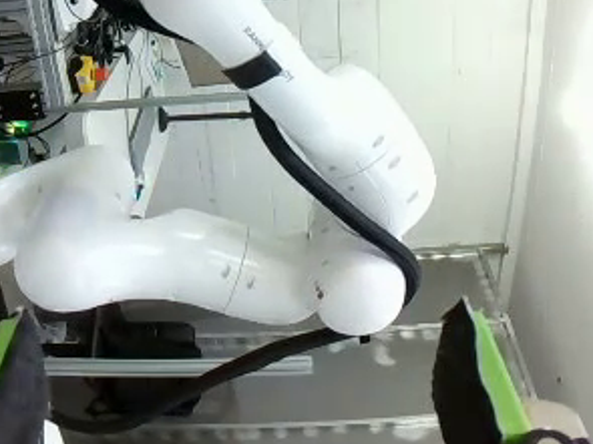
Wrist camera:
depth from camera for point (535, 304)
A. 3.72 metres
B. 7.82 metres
A
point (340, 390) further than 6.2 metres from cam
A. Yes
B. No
B
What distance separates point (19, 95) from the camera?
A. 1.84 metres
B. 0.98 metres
A
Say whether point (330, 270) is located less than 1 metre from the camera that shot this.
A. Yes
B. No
A
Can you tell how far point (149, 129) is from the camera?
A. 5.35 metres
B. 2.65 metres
B
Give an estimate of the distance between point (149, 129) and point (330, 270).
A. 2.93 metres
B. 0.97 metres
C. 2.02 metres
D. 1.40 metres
C
